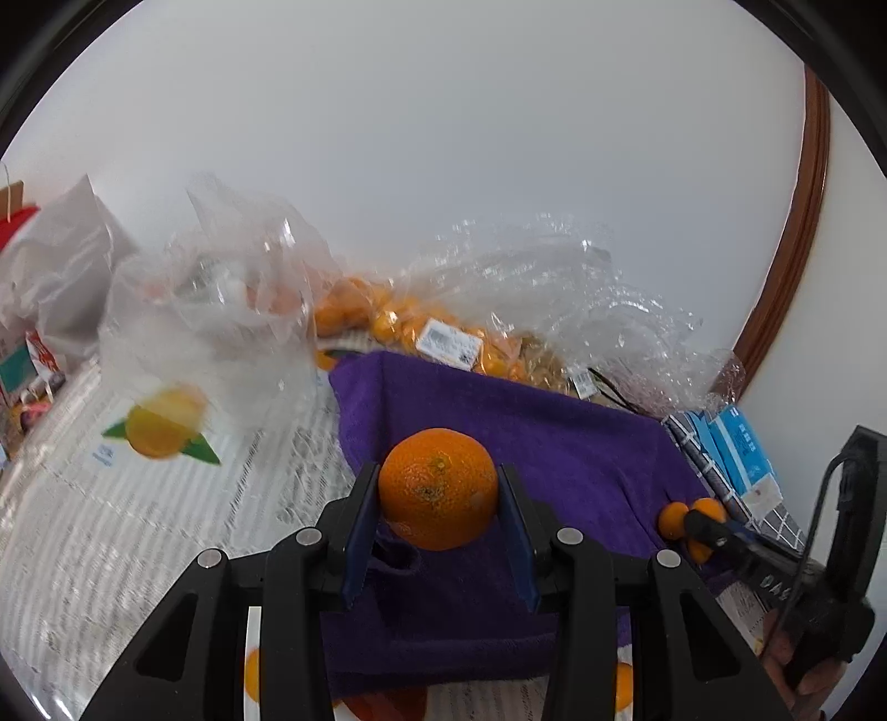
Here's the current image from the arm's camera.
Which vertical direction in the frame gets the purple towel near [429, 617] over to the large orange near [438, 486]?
Up.

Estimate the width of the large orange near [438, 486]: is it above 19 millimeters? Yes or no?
Yes.

